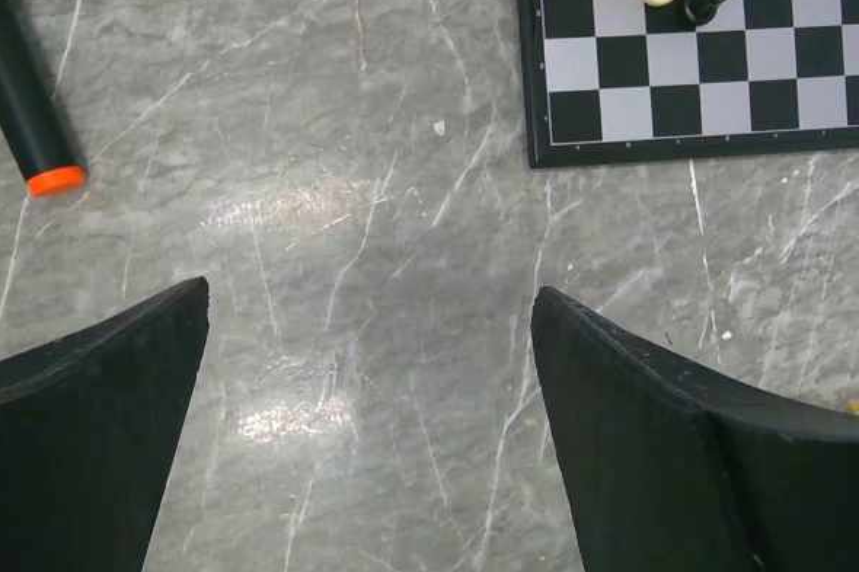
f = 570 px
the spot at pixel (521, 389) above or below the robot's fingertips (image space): below
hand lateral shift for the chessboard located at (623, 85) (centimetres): right by 16.1
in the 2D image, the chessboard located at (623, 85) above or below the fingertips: above
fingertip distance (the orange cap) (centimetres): 29.8
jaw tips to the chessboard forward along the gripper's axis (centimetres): 24.2
